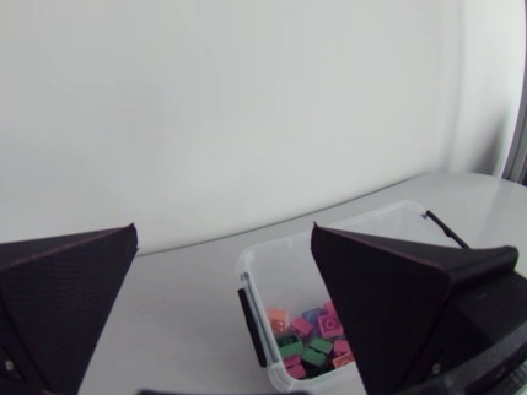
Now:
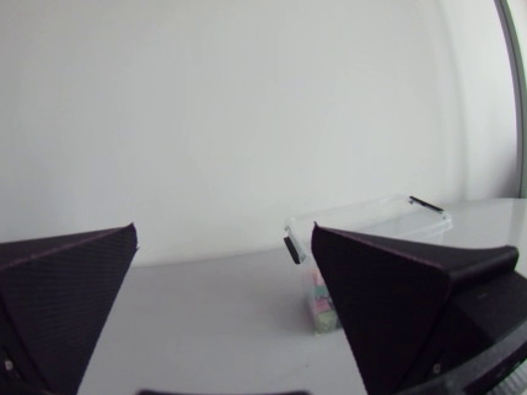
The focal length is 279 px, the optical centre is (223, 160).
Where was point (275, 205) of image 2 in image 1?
[222, 183]
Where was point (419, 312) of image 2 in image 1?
on the gripper
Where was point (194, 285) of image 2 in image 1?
[120, 304]
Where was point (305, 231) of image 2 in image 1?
[271, 267]
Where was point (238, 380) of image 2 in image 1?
out of view
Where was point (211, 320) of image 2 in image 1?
[147, 373]
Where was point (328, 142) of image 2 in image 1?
[301, 96]
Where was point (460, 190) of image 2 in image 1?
[444, 158]
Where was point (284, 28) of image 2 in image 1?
out of view
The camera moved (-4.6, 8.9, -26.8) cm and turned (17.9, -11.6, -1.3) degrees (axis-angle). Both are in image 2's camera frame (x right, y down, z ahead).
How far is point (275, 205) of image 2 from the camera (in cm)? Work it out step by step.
Match in image 1: (222, 183)
Lens distortion: small
With the camera's turn undone = (222, 183) rotated by (-17.9, 11.6, 1.3) degrees = (280, 279)
Shift in y = 279 - 205 = 74 px
Pixels from centre = 279 - 160 = 119 px
Depth = (focal length · move down - pixels from centre · move ahead) / shift = (279 · 8.9 - 119 · (-26.8)) / 74 = (2483.1 - (-3189.2)) / 74 = 5672.3 / 74 = 76.7 cm
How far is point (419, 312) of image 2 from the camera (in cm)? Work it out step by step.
Match in image 1: it moves with the camera, so can't triangulate
Estimated depth ≈ 4.7 cm
